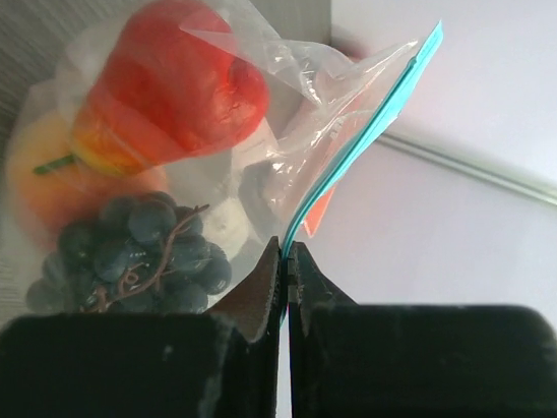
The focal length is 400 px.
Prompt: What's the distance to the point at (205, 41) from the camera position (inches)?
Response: 7.4 in

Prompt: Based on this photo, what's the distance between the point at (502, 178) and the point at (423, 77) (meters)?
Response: 0.324 m

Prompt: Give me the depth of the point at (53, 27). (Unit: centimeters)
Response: 21.1 cm

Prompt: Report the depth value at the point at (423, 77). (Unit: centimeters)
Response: 68.6 cm

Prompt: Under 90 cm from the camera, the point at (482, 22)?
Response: yes

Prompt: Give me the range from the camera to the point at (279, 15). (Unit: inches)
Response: 18.1 in

